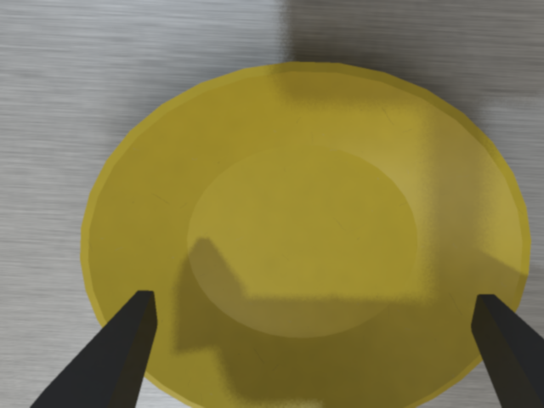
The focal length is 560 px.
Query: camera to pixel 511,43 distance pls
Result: about 187mm
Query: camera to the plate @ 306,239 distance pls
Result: about 222mm
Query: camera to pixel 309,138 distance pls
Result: about 200mm
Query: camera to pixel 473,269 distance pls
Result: about 214mm
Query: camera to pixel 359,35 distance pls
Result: about 187mm
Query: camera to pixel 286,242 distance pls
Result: about 224mm
